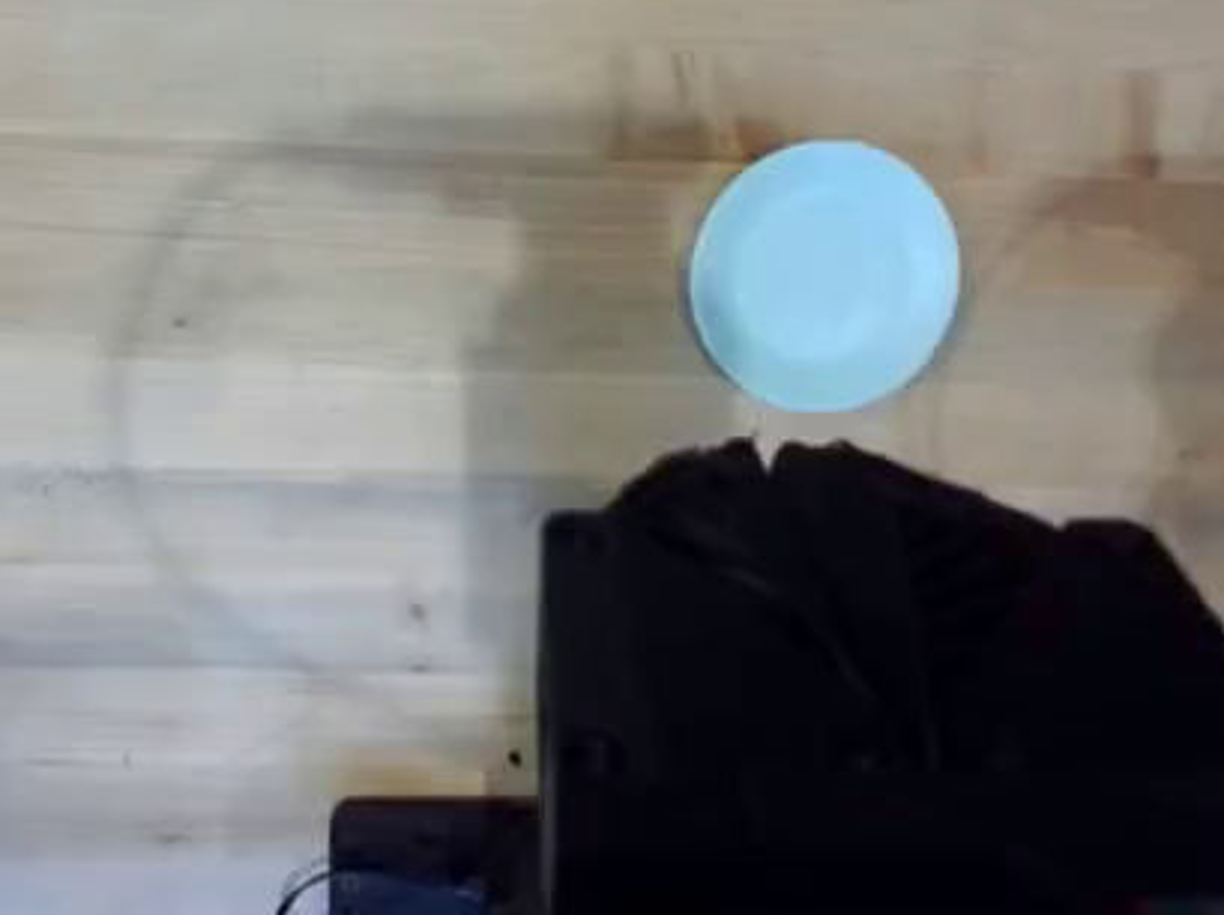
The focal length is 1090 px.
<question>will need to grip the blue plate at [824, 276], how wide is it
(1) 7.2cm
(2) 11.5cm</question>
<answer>(2) 11.5cm</answer>
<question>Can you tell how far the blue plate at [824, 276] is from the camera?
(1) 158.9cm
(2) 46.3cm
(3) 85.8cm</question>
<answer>(2) 46.3cm</answer>
